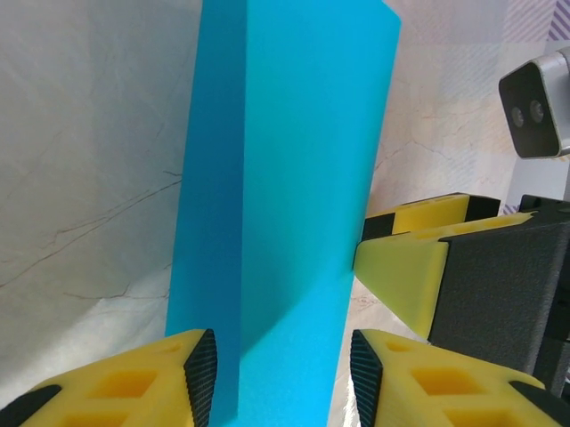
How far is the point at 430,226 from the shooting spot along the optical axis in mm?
191

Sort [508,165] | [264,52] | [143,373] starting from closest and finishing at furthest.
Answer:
[143,373] < [264,52] < [508,165]

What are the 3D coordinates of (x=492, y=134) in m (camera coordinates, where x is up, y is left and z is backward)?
(0.088, -0.232, -0.379)

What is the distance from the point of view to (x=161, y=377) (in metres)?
0.07

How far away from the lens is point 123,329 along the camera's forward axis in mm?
106

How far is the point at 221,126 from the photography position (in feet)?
0.32

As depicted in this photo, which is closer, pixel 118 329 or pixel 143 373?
pixel 143 373

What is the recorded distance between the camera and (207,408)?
3.34 inches

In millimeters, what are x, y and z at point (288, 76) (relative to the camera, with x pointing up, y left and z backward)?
(40, -2, -100)

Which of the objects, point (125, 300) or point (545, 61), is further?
point (545, 61)

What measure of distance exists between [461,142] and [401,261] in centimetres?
22.9

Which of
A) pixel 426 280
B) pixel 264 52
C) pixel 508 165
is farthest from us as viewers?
pixel 508 165

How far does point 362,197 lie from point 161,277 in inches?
3.26

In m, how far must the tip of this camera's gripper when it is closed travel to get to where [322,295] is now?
0.04

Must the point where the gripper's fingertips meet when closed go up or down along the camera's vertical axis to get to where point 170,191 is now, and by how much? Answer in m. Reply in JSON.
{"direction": "up", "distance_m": 0.042}

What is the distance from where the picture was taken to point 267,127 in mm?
99

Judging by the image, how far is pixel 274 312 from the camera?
4.51 inches

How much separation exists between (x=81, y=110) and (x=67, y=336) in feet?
0.20

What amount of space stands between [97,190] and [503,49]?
15.21 inches

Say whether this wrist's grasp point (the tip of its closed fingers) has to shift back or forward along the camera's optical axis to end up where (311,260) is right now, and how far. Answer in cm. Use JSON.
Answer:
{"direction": "forward", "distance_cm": 3.2}

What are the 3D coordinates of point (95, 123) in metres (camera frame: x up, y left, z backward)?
(0.023, 0.045, -0.086)

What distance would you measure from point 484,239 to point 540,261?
0.02 m

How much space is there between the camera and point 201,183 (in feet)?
0.34

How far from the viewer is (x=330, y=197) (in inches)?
4.97

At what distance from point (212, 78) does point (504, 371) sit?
0.320 feet

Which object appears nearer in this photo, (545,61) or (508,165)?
(545,61)

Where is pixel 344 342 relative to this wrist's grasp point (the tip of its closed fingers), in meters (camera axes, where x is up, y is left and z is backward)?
(-0.049, -0.041, -0.136)
